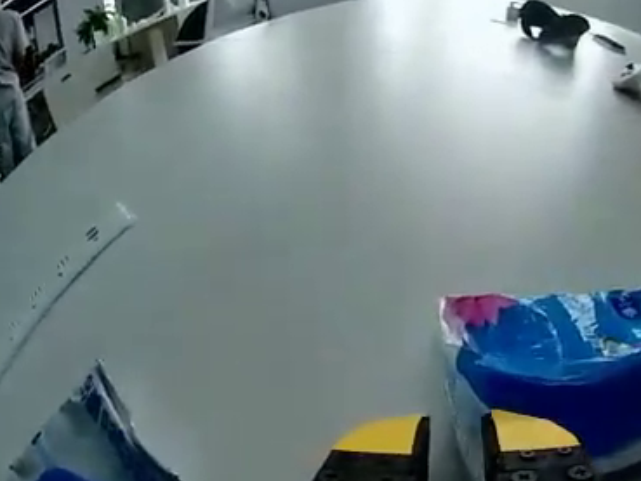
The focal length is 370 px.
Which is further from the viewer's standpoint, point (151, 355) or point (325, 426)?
point (151, 355)

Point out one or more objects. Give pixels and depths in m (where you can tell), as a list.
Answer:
- person [0, 77]
- round white table [374, 164]: 0.294 m
- pale strip [44, 294]

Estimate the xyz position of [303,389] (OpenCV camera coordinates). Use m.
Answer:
(-0.012, 0.071, 0.170)

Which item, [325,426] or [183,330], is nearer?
[325,426]

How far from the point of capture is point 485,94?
376 millimetres

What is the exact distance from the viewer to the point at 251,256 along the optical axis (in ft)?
0.799

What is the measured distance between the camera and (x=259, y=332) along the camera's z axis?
0.199 meters

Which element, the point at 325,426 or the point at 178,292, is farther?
the point at 178,292

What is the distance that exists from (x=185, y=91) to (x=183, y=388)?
0.504m

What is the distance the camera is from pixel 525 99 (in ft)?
1.187

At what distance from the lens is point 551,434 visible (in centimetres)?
7.4

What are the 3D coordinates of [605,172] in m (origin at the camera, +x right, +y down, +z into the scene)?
(0.243, -0.065, 0.247)

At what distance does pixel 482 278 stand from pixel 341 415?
0.364 feet

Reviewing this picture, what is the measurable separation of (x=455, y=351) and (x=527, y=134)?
272 mm

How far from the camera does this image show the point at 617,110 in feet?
1.098

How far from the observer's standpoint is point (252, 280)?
0.227 meters

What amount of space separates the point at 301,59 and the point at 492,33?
39.4 cm

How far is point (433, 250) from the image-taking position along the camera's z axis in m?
0.218
